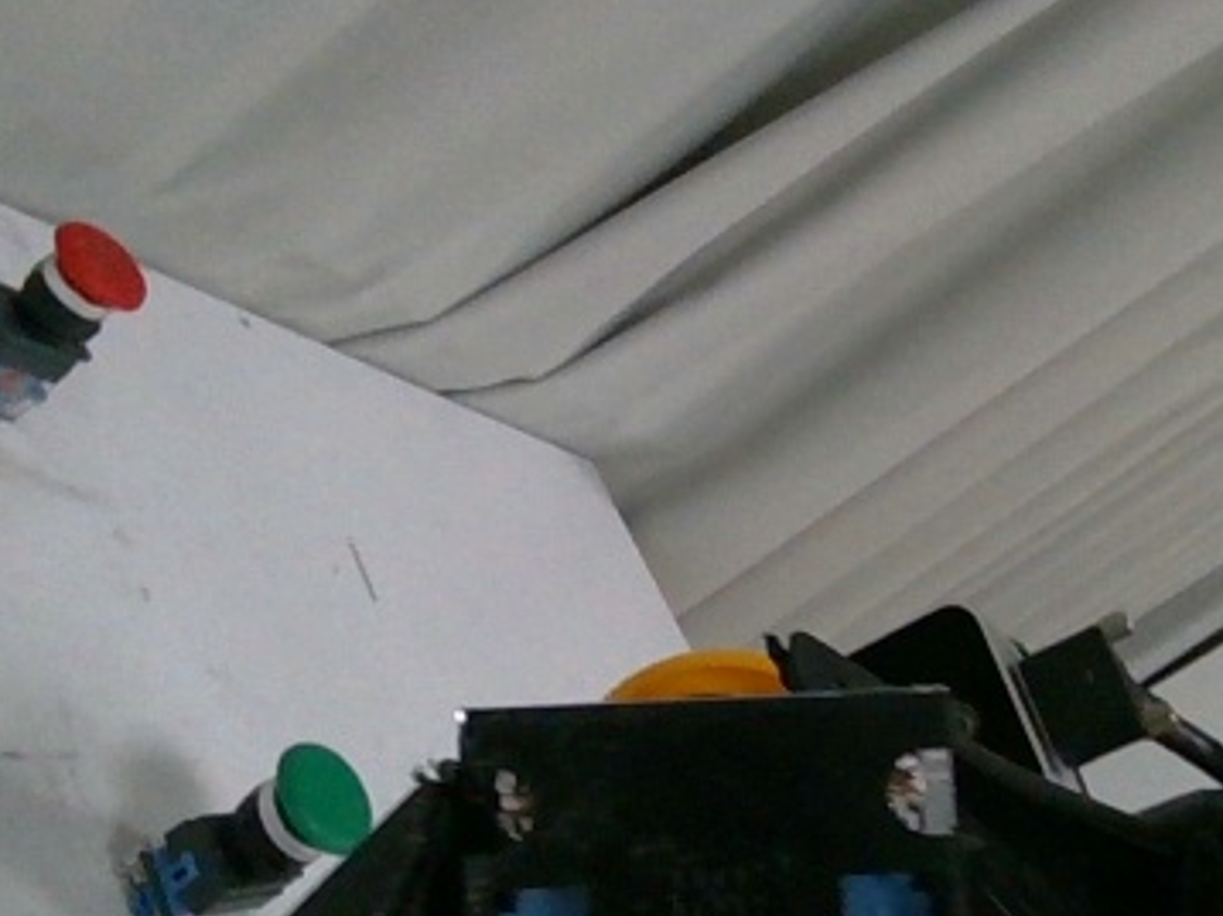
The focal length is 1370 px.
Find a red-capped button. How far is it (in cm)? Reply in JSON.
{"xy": [39, 319], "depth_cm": 48.3}
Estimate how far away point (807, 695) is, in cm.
9.6
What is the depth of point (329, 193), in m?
0.65
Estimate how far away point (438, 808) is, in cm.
9.1
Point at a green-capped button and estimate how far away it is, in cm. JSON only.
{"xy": [257, 832], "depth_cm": 41.4}
